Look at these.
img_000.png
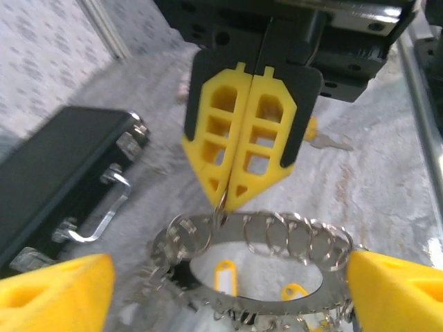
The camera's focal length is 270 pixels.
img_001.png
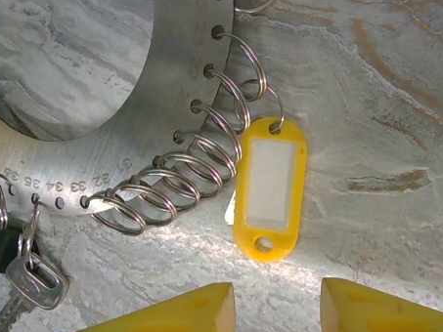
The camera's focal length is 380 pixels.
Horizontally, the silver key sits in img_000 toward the right.
